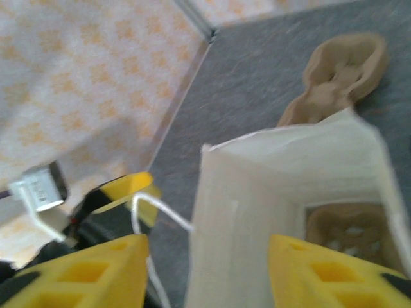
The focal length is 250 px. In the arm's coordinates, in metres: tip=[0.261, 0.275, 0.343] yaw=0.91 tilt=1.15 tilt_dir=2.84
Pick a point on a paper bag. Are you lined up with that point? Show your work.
Paper bag: pixel (257, 205)
Spot straight below the gripper: (373, 291)
Error right in the picture ≈ -0.055 m
Error up in the picture ≈ 0.072 m
Picture right, in the arm's axes = (cos(yaw), sin(yaw)) = (cos(0.91), sin(0.91)) = (0.614, 0.790)
Picture up, in the arm's axes = (-sin(yaw), cos(yaw)) = (-0.790, 0.614)
Move = error right * picture right + error up * picture up = -0.055 * (0.614, 0.790) + 0.072 * (-0.790, 0.614) = (-0.091, 0.001) m
Goal = tip + move = (0.261, 0.275) + (-0.091, 0.001) = (0.170, 0.276) m
Distance to move = sqrt((-0.091)^2 + 0.001^2) = 0.091 m
Lined up (within 0.02 m)? 0.091 >= 0.02, so no
